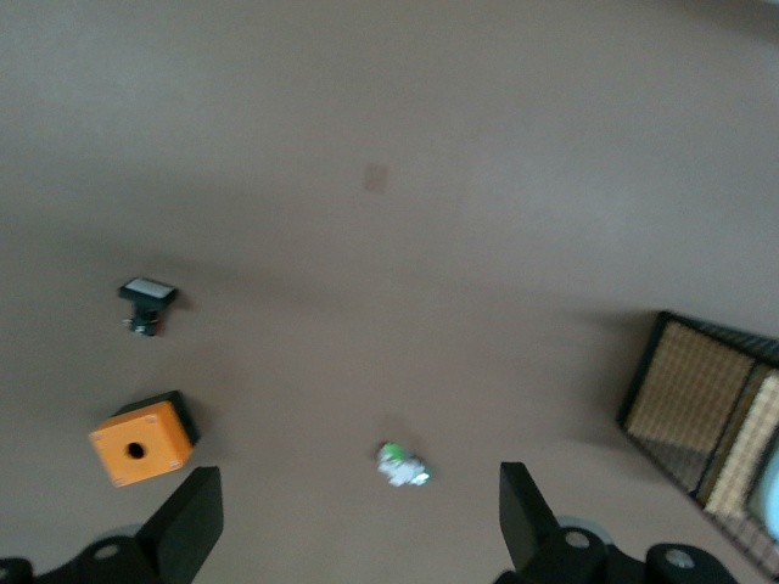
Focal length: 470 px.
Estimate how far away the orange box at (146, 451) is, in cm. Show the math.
True size ~ 8.5 cm
Edges: (125, 409), (158, 475)
Size in pixels = sqrt((158 - 125)**2 + (475 - 409)**2) = 74 px
Depth = focal length * true size / size in pixels = 470 * 8.5 / 74 = 54.0 cm
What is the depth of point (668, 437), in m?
0.56
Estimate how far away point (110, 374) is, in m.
0.56
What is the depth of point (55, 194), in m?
0.51
